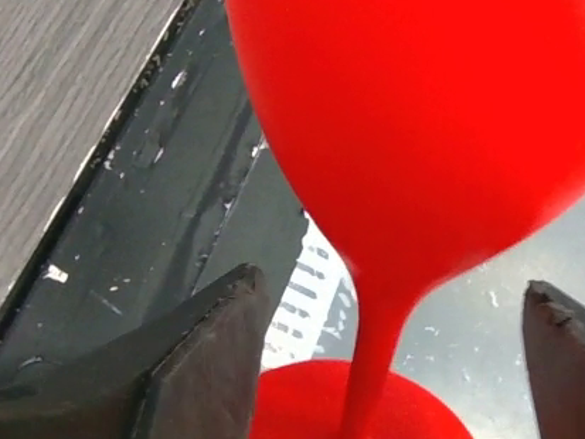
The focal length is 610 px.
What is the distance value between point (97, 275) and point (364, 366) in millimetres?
193

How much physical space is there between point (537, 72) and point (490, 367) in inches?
12.56

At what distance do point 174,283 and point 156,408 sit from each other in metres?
0.218

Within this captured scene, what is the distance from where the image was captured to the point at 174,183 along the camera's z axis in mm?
306

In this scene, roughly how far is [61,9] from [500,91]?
0.897 feet

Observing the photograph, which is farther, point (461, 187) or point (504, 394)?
point (504, 394)

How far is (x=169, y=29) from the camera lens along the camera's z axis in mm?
320

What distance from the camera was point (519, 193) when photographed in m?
0.080

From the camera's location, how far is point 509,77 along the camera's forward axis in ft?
0.232

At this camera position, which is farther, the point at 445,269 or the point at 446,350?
the point at 446,350

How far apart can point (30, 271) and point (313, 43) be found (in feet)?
0.769

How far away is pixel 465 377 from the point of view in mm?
348

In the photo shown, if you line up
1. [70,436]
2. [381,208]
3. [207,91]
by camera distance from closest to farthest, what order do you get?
[70,436] → [381,208] → [207,91]

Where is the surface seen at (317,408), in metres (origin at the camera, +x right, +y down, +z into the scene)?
(0.007, 0.046, 0.152)

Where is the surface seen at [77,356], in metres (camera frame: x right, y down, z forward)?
(-0.088, 0.058, 0.280)

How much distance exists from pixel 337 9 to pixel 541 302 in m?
0.075

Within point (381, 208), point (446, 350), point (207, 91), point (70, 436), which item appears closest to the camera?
point (70, 436)

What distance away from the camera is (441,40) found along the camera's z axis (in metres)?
0.071

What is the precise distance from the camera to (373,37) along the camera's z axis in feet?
0.242

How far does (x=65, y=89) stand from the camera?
0.295 meters

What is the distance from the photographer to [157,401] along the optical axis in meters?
0.083

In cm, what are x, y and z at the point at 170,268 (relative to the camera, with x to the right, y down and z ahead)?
(-5.4, 2.3, 29.9)
